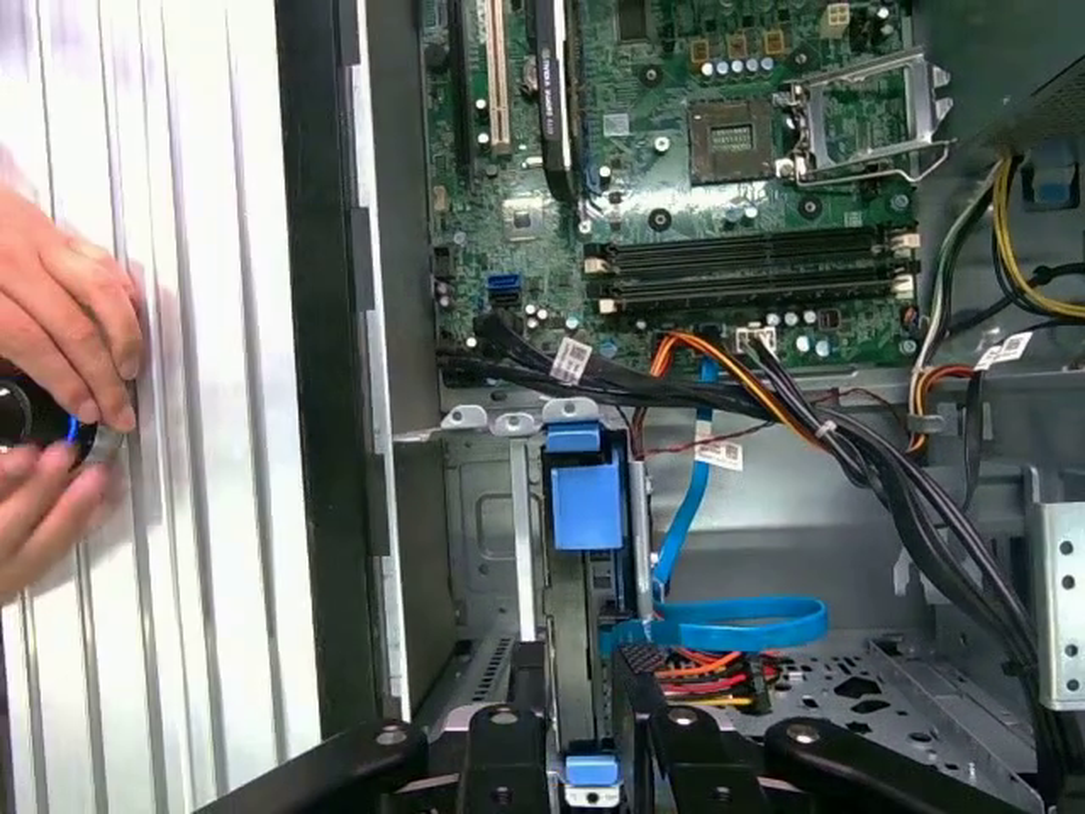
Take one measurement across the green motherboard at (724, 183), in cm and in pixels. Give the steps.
Real span: about 24.4 cm
Opposite edges: (431, 183), (909, 183)
Span in the image = 909 - 431 = 478 px
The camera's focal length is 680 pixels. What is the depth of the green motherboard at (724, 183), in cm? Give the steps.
Depth = focal length * real span / span in the image = 680 * 24.4 / 478 = 34.7 cm
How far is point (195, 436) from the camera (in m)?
0.397
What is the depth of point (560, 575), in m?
0.219
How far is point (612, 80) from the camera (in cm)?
35.0
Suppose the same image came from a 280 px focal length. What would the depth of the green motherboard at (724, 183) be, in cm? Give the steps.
Depth = focal length * real span / span in the image = 280 * 24.4 / 478 = 14.3 cm
